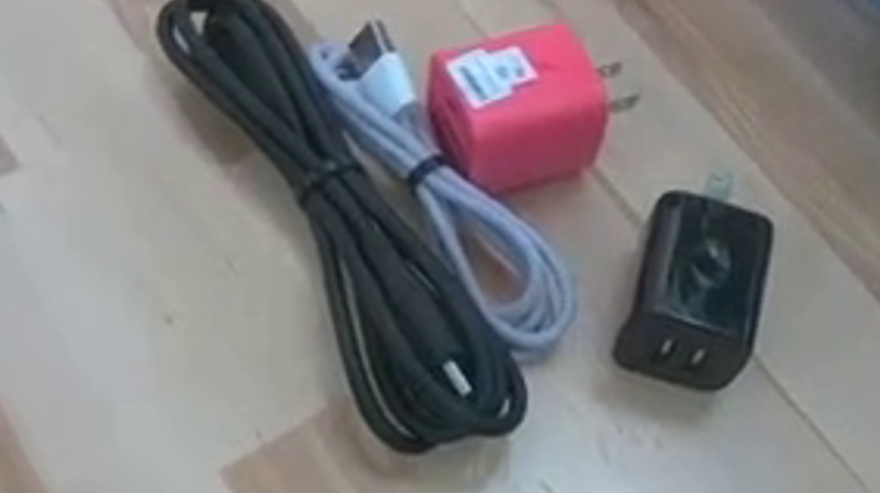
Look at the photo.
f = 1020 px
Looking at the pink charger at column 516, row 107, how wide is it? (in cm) 4.6 centimeters
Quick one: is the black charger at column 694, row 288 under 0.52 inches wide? no
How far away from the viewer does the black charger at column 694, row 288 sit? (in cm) 24.6 centimeters
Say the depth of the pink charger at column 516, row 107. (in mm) 258 millimeters
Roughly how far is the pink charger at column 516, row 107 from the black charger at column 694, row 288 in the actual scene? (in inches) 2.6 inches
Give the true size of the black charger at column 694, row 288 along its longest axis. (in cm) 4.7 centimeters
